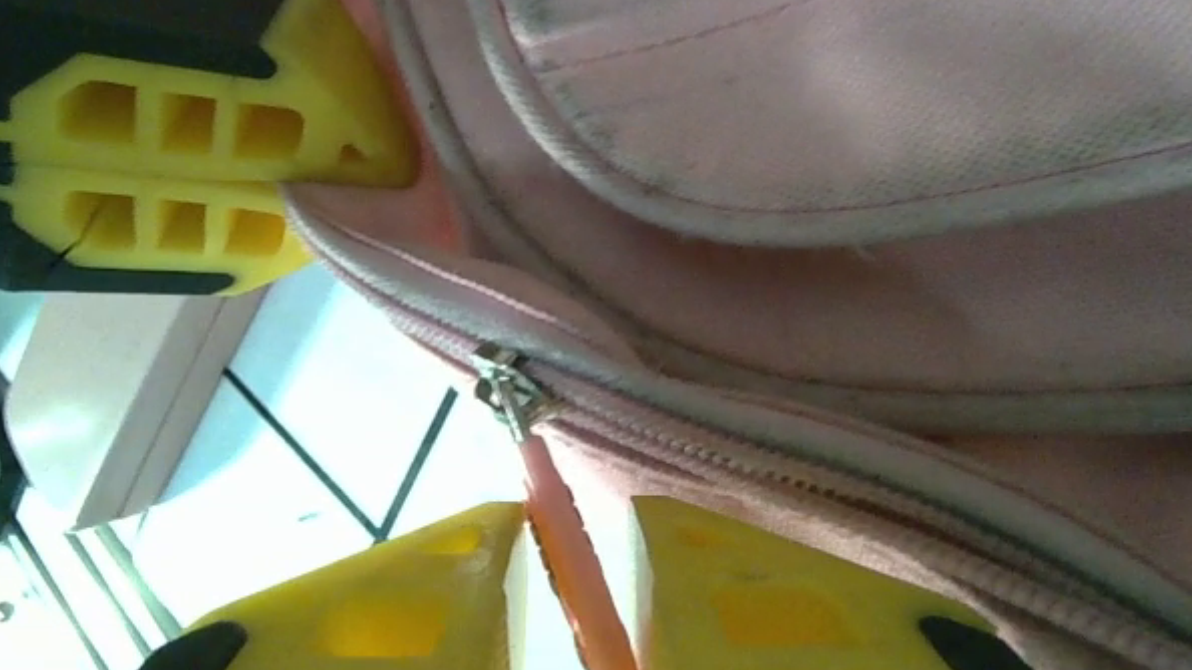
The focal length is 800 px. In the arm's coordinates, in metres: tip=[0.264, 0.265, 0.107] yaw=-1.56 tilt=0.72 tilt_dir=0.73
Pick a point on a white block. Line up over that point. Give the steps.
White block: at (117, 400)
Going straight down, the gripper lands at: (580, 536)
Gap right in the picture ≈ -0.222 m
Gap up in the picture ≈ -0.006 m, ignoring height (the point only appears above the landing spot because of the viewpoint)
Picture right, in the arm's axes = (cos(yaw), sin(yaw)) = (cos(-1.56), sin(-1.56)) = (0.011, -1.000)
Picture up, in the arm's axes = (-sin(yaw), cos(yaw)) = (1.000, 0.011)
Move = gap right × picture right + gap up × picture up = -0.222 × (0.011, -1.000) + (-0.006) × (1.000, 0.011) = (-0.008, 0.222) m
Goal = tip + move = (0.264, 0.265) + (-0.008, 0.222) = (0.256, 0.487) m
Length of the move = √((-0.008)² + 0.222²) = 0.222 m
Lined up to begin with (within 0.02 m)? 0.222 ≥ 0.02, so no
